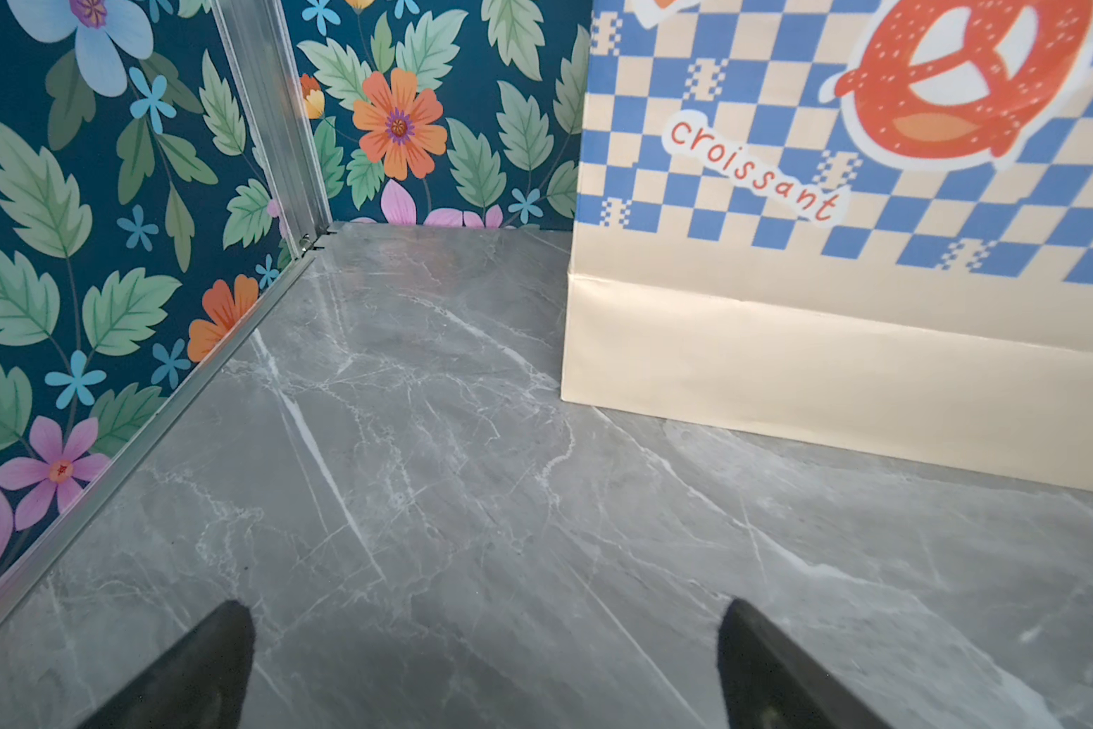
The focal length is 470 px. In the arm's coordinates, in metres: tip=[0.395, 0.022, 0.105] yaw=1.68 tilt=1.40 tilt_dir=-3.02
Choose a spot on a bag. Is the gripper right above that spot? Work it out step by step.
Bag: pixel (883, 260)
Going straight down, the gripper lands: below the image
Error right in the image ≈ 0.154 m
Error up in the image ≈ 0.119 m
Image right, in the arm's axes = (cos(yaw), sin(yaw)) = (cos(1.68), sin(1.68)) = (-0.109, 0.994)
Image up, in the arm's axes = (-sin(yaw), cos(yaw)) = (-0.994, -0.109)
Move = error right · image right + error up · image up = 0.154 · (-0.109, 0.994) + 0.119 · (-0.994, -0.109) = (-0.135, 0.140) m
New position = tip + move = (0.395, 0.022) + (-0.135, 0.140) = (0.260, 0.162) m
Distance to move = √((-0.135)² + 0.140²) = 0.194 m
Lined up (within 0.02 m)? 0.194 ≥ 0.02, so no
